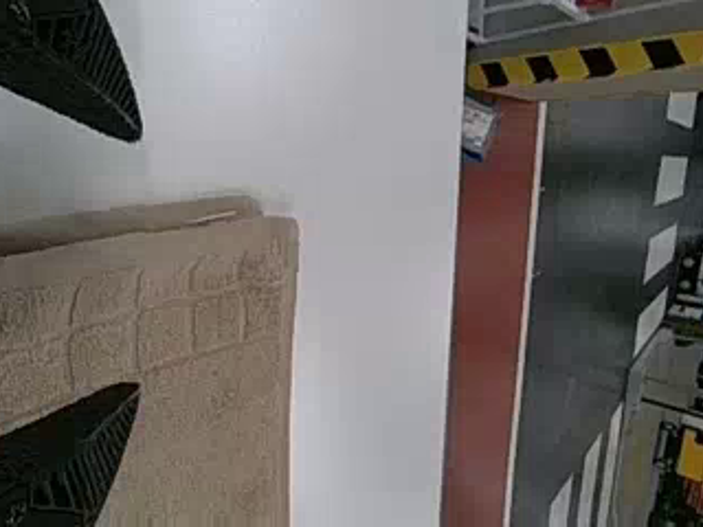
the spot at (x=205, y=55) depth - 0.8 ft
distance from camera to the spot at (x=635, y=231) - 16.4 ft
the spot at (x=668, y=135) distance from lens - 18.3 ft
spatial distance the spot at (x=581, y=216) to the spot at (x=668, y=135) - 10.0 ft
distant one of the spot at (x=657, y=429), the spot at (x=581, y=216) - The spot at (x=657, y=429)
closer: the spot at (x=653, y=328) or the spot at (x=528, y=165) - The spot at (x=528, y=165)
